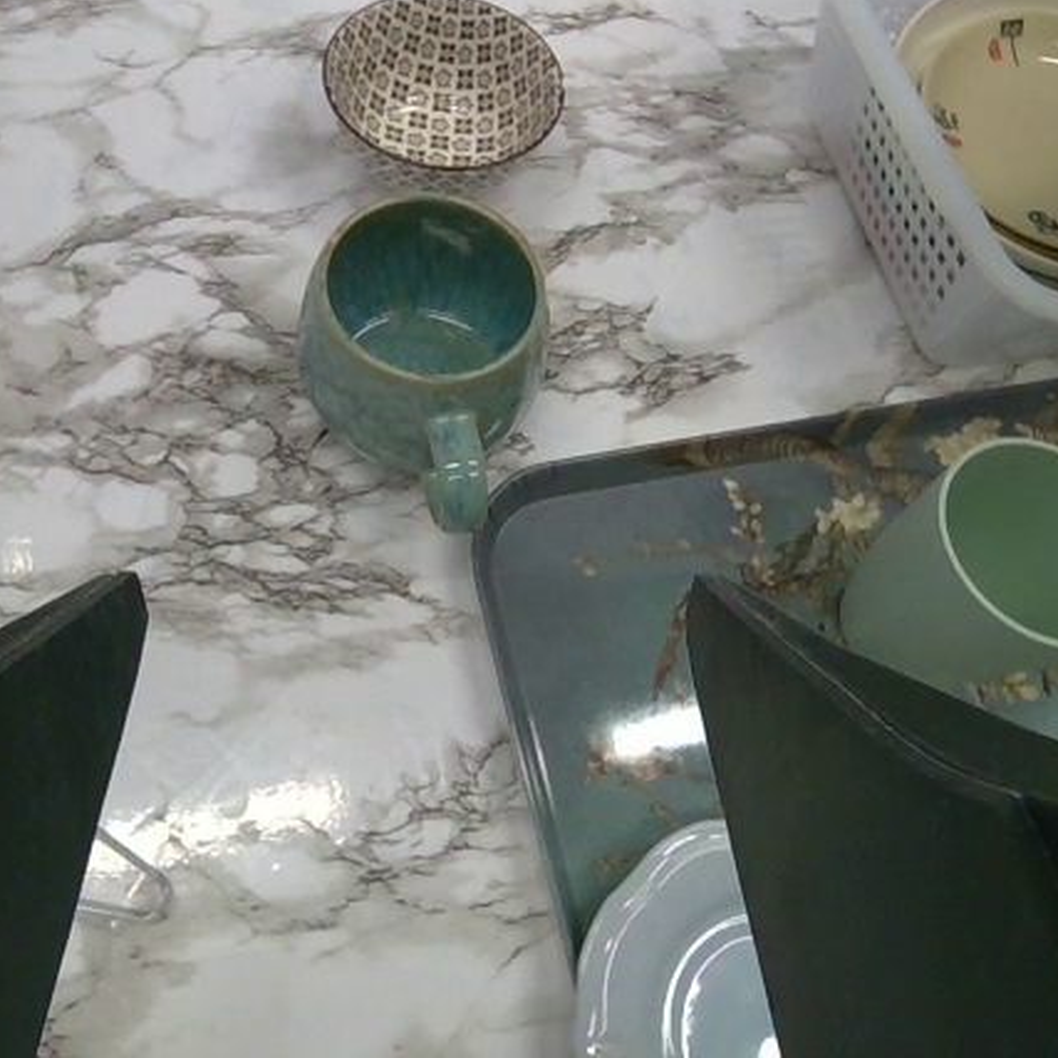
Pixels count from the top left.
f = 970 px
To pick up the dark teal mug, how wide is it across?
3.9 in
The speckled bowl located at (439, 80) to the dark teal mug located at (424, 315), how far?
5.6 in
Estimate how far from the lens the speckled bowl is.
20.1 in
